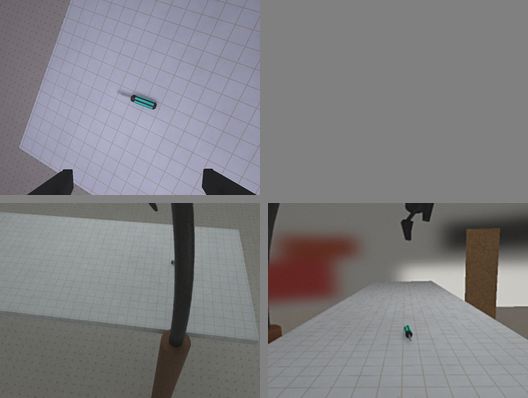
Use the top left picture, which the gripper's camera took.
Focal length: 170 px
gripper move toward the screwdriver at (141, 101) - Right: 2.2 cm / up: 0.8 cm / forward: 23.1 cm
